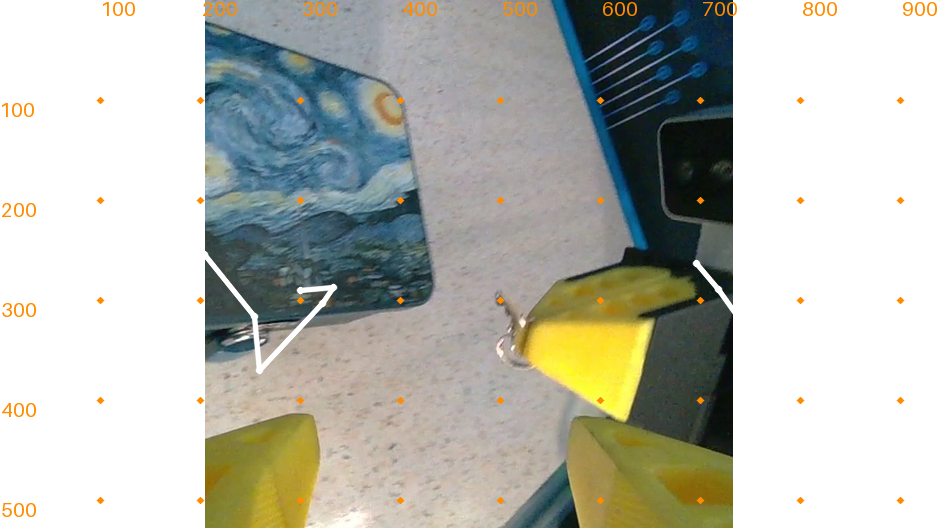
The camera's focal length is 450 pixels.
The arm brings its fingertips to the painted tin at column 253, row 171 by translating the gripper 0.080 metres left, 0.027 metres up and 0.116 metres forward.
